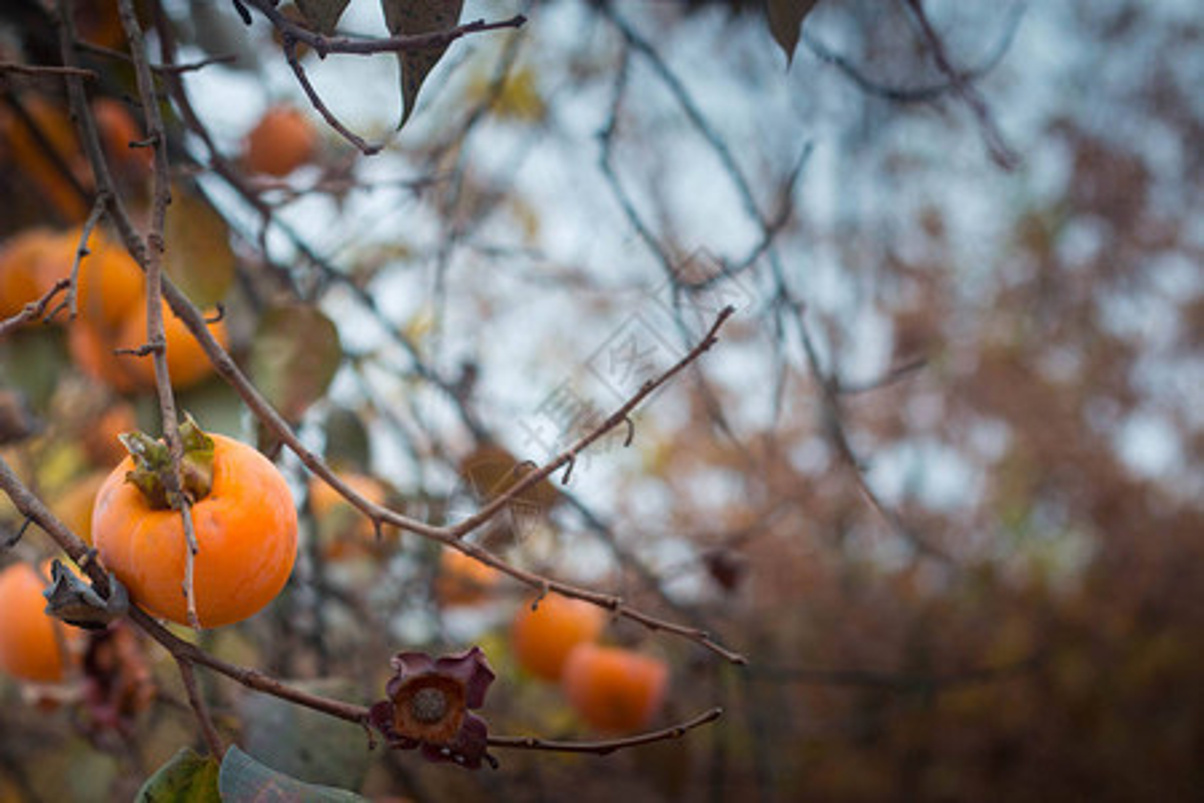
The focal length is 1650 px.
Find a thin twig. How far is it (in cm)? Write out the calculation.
Pixel: (611, 742)
Endpoints: (490, 745), (721, 716)
Apparent size = √((721 - 490)² + (745 - 716)²) = 233 px
Real size ≈ 7.1 cm
Distance from the camera = focal length · real size / apparent size = 1650 · 7.1 / 233 = 50.3 cm
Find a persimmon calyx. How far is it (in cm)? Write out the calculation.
Pixel: (161, 464)
Endpoints: (127, 472), (212, 461)
Apparent size = √((212 - 127)² + (472 - 461)²) = 86 px
Real size ≈ 2.7 cm
Distance from the camera = focal length · real size / apparent size = 1650 · 2.7 / 86 = 51.8 cm
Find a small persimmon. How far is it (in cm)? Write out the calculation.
Pixel: (218, 523)
Endpoints: (97, 499), (295, 558)
Apparent size = √((295 - 97)² + (558 - 499)²) = 207 px
Real size ≈ 6.5 cm
Distance from the camera = focal length · real size / apparent size = 1650 · 6.5 / 207 = 51.8 cm
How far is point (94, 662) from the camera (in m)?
0.72
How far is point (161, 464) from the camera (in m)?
0.51
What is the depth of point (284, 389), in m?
0.73
